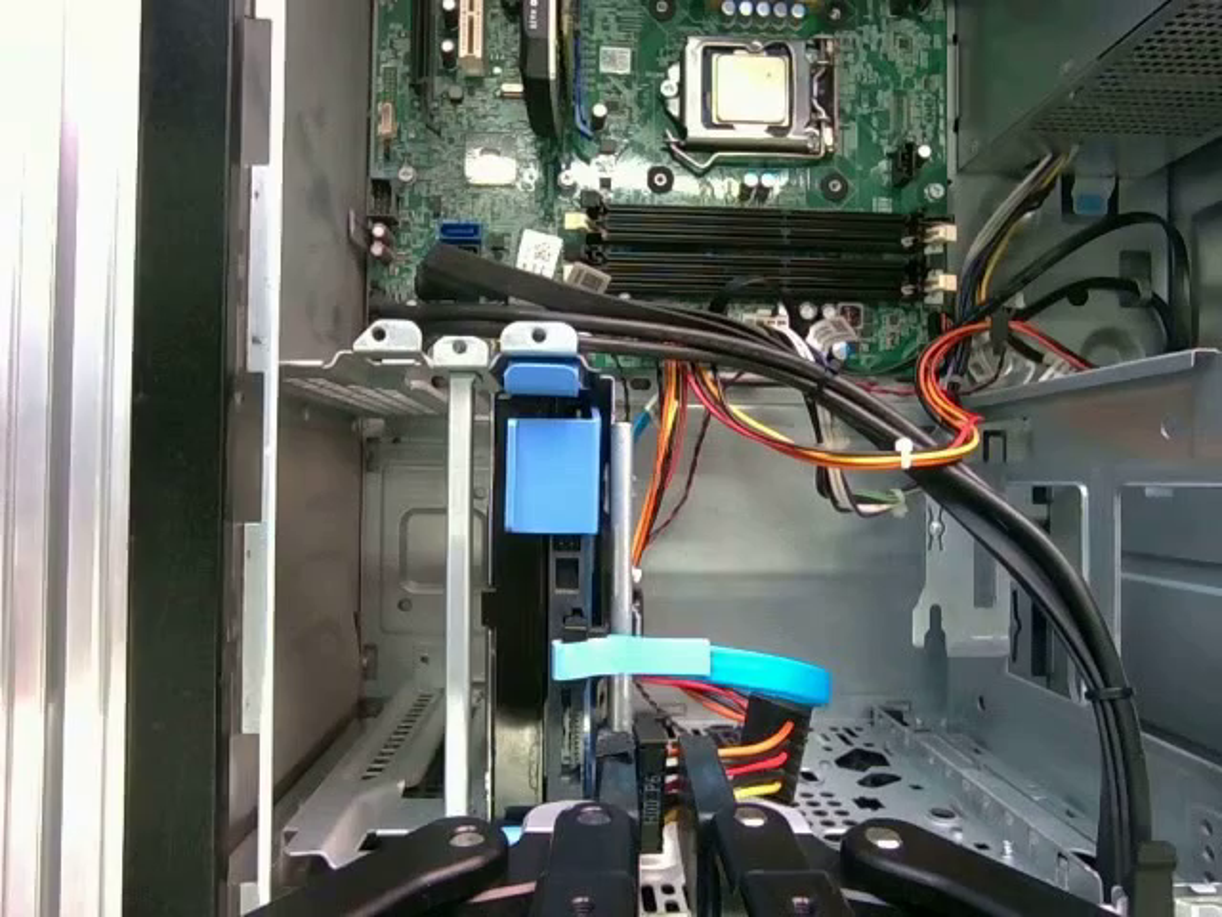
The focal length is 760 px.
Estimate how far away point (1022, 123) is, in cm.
29.1
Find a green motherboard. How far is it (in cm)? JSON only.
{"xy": [461, 157], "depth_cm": 31.4}
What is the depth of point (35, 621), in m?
0.320
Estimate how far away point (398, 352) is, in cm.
17.3
